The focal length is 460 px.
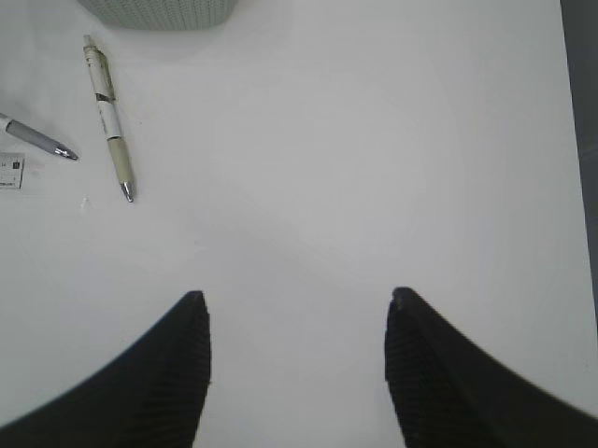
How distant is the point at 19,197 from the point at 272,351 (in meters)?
0.244

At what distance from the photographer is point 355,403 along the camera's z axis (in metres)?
0.390

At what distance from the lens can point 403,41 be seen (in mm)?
438

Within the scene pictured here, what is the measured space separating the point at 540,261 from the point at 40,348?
434 mm

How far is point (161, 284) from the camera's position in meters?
0.383

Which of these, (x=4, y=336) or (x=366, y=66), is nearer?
(x=4, y=336)

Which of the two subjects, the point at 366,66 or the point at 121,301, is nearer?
the point at 121,301

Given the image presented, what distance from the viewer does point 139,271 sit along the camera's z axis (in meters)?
0.382

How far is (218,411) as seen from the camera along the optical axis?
0.376 meters

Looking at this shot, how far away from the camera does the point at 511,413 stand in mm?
67

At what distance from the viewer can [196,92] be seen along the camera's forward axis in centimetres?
40.9

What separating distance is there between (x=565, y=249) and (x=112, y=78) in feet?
1.435

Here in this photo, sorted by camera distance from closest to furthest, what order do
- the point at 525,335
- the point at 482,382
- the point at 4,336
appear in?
the point at 482,382 → the point at 4,336 → the point at 525,335

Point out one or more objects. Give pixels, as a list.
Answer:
- green basket (160, 12)

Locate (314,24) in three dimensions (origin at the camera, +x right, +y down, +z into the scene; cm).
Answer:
(1.2, -16.9, 43.0)

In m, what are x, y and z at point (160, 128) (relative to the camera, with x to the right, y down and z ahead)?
(-0.123, -0.068, 0.401)

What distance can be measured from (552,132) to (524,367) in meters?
0.221

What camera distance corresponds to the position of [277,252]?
39.8cm
